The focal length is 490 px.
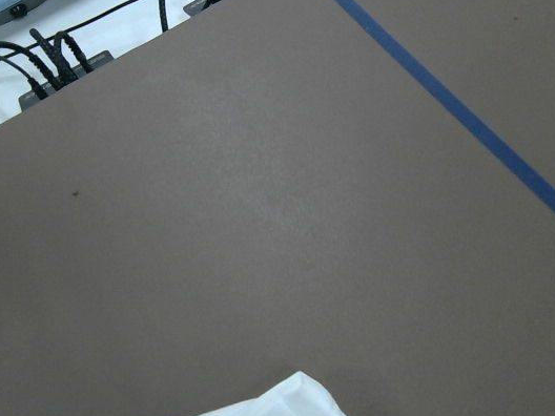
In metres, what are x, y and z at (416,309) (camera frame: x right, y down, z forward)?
(0.069, 0.050, 0.241)

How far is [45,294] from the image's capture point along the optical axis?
10.35 inches

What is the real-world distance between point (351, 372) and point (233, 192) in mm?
117

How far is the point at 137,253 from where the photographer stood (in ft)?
0.880

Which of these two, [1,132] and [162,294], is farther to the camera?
[1,132]

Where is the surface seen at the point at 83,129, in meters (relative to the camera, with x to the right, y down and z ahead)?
(-0.124, -0.050, 0.308)

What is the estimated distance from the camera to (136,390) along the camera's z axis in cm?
23.6

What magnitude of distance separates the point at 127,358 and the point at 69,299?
1.90 inches

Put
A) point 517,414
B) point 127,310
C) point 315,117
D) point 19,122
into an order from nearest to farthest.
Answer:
point 517,414, point 127,310, point 315,117, point 19,122

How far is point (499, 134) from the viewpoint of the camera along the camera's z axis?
0.279 meters

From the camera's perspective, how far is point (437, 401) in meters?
0.222

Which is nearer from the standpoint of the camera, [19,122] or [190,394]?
[190,394]

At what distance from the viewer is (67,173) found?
0.295 metres

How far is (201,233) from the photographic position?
270 mm

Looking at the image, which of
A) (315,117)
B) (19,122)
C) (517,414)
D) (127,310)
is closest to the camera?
(517,414)

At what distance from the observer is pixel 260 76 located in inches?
12.33

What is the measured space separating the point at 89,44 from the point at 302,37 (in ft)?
0.803

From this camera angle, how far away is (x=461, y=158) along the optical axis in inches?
10.81

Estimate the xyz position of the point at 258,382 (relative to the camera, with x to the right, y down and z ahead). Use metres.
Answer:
(-0.009, 0.085, 0.233)

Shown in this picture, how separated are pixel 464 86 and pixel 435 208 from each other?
0.084 metres

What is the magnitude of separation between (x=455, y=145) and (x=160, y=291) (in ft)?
0.601
